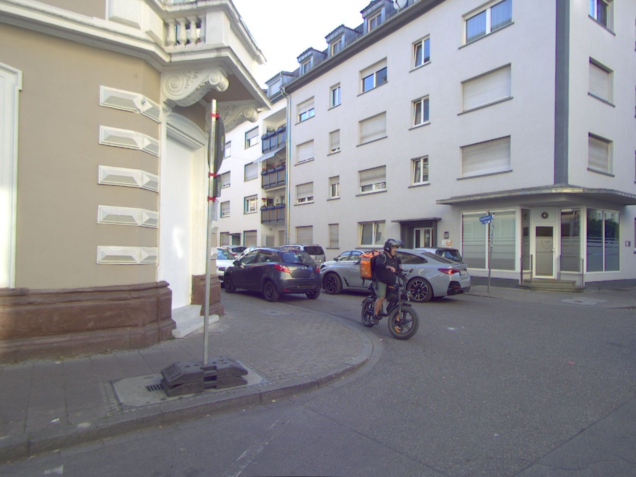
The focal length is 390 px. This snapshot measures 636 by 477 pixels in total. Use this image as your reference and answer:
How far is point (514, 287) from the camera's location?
14.6 m

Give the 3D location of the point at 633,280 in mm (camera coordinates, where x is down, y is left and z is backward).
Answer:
(1765, -13736, -17749)

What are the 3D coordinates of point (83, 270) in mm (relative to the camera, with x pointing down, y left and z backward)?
(421, 3212, -5198)

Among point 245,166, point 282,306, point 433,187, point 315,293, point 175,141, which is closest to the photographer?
point 175,141

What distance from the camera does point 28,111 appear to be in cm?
487

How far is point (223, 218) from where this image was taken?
37295mm

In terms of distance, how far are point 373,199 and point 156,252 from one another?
16210mm

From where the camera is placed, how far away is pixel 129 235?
5.57 m

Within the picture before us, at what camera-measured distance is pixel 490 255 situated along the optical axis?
1597cm

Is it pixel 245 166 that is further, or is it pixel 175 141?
pixel 245 166

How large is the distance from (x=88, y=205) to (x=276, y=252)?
5.97 metres

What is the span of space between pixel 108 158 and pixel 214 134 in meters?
2.18

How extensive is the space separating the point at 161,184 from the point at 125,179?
46.9 inches

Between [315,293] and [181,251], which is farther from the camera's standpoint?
[315,293]

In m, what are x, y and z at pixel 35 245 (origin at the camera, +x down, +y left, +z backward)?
(0.08, 3.65, -4.89)

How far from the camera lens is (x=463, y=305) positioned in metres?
10.1

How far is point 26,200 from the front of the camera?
15.9 ft

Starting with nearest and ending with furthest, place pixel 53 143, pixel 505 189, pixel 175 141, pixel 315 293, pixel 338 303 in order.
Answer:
pixel 53 143, pixel 175 141, pixel 338 303, pixel 315 293, pixel 505 189

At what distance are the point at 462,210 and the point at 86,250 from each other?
49.5ft

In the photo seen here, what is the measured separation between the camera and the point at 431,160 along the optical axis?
59.6 ft

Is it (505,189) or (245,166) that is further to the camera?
(245,166)

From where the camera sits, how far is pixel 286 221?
2809 centimetres

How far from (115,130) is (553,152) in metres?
14.2
